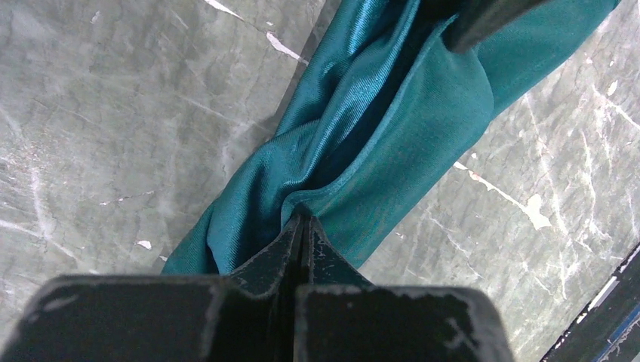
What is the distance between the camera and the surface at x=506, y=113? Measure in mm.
172 mm
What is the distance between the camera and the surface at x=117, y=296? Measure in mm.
33 mm
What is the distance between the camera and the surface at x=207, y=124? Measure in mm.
131 mm
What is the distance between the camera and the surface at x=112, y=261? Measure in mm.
139 mm
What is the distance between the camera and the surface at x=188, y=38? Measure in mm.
118 mm
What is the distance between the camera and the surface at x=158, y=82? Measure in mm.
120 mm
